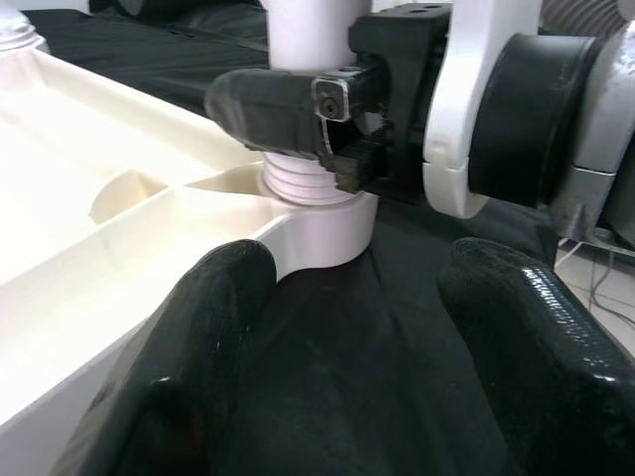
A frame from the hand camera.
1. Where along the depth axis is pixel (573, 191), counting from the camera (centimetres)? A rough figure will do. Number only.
9
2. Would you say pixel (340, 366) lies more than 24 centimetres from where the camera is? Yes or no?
No
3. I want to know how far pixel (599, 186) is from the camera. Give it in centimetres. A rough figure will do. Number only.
9
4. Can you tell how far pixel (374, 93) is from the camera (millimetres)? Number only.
104
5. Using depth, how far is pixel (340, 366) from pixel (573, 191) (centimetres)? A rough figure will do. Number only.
9
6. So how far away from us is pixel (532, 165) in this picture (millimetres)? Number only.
91
